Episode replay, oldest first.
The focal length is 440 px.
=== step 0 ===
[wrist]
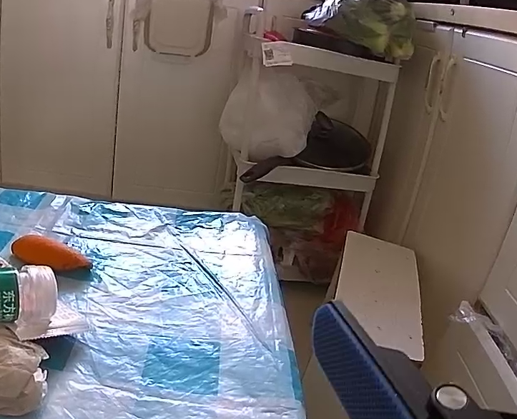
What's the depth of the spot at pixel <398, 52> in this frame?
898 mm.

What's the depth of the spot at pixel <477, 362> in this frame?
633 mm.

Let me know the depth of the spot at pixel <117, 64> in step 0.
1115 mm.

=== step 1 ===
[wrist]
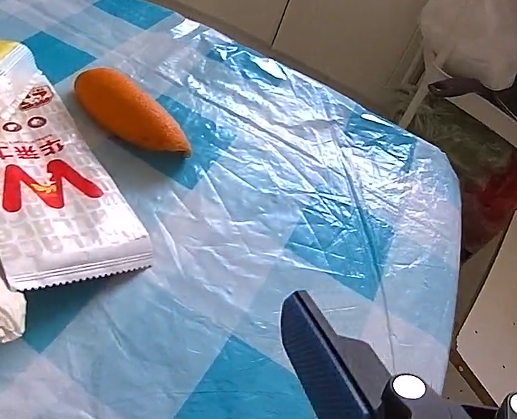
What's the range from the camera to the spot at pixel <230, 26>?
1102 mm.

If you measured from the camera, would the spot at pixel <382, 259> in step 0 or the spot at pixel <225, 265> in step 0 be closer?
The spot at pixel <225, 265> in step 0.

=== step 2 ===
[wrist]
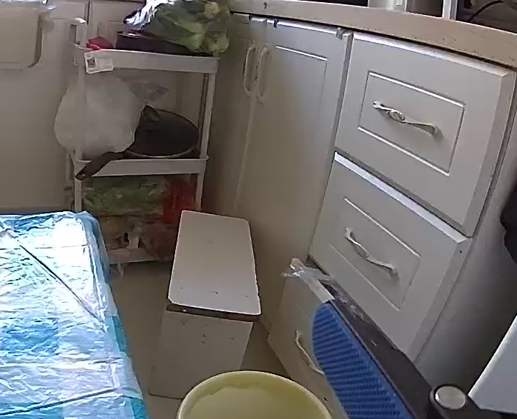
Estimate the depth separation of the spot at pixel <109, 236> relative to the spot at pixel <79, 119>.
173 mm.

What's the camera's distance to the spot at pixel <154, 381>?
836 mm.

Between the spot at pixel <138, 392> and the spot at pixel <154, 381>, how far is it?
538 mm.

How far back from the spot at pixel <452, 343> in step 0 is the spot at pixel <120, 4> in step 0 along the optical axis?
331 mm.

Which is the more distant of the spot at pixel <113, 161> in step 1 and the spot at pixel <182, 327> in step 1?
The spot at pixel <113, 161> in step 1.

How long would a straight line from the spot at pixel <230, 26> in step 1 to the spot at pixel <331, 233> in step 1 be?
999 mm.

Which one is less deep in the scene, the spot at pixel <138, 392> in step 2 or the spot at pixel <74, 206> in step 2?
The spot at pixel <138, 392> in step 2.

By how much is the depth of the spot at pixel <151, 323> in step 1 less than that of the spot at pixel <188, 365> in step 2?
649 mm.

